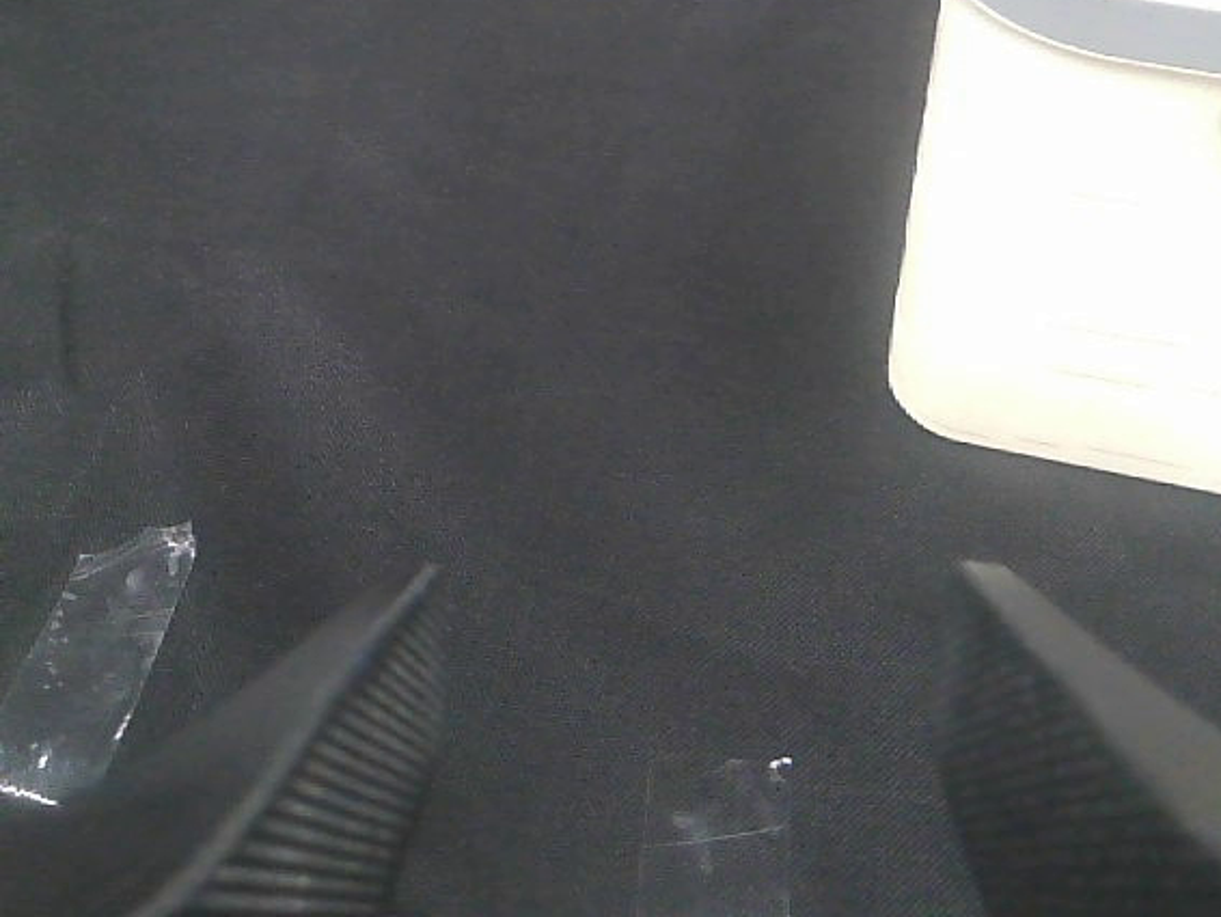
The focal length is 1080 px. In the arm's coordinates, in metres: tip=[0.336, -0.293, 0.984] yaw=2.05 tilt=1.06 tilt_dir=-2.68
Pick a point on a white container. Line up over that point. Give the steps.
White container: pixel (1165, 249)
Where the gripper would land: below the picture
Offset right in the picture ≈ 0.148 m
Offset up in the picture ≈ 0.176 m
Picture right, in the arm's axes = (cos(yaw), sin(yaw)) = (cos(2.05), sin(2.05)) = (-0.461, 0.887)
Picture up, in the arm's axes = (-sin(yaw), cos(yaw)) = (-0.887, -0.461)
Move = offset right · picture right + offset up · picture up = 0.148 · (-0.461, 0.887) + 0.176 · (-0.887, -0.461) = (-0.224, 0.050) m
New position = tip + move = (0.336, -0.293) + (-0.224, 0.050) = (0.112, -0.243) m
Distance to move = √((-0.224)² + 0.050²) = 0.230 m
Lined up before moving (within 0.02 m)? 0.230 ≥ 0.02, so no
